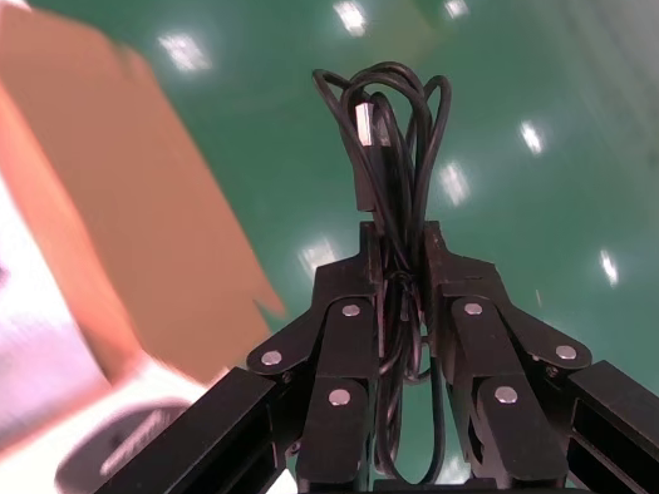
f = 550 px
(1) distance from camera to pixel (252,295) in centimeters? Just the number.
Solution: 47.4
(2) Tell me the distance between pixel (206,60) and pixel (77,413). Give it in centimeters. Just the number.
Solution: 32.7
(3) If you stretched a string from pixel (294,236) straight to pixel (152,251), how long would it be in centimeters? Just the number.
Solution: 14.8
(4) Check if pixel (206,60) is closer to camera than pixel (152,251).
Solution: No
